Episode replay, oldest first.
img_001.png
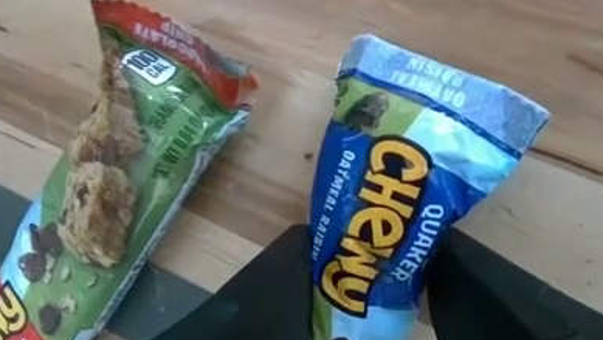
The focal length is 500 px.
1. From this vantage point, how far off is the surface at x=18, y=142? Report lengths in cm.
14.5
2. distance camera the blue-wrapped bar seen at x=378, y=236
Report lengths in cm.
9.2
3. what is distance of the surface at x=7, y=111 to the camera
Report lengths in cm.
14.5
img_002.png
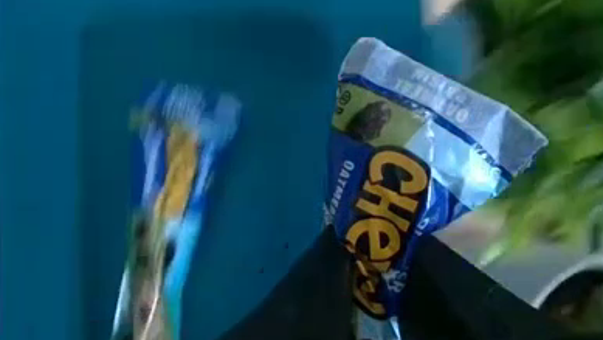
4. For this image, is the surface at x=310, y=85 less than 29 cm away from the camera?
Yes.
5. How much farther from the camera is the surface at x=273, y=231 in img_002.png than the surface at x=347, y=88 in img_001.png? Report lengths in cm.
12.0
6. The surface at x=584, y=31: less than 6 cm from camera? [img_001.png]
No.
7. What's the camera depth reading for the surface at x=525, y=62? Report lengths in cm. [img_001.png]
9.6
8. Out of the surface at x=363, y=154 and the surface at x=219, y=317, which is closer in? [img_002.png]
surface at x=363, y=154
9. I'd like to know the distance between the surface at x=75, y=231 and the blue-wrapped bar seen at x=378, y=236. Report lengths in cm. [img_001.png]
7.5
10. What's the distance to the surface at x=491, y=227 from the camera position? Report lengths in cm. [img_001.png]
10.5
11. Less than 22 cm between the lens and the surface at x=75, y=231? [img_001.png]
Yes.
